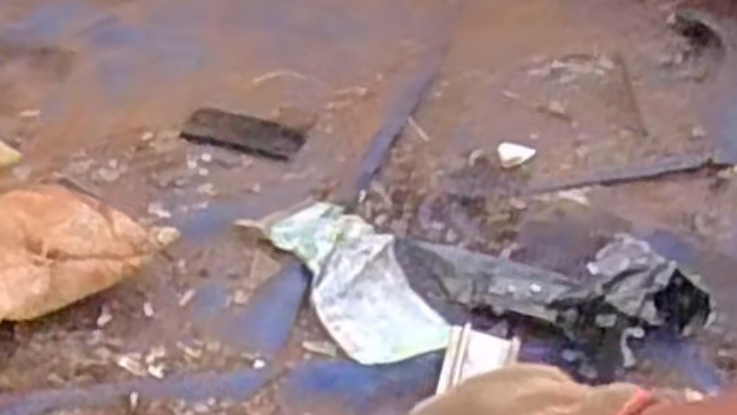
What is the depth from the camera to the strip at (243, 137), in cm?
88.1
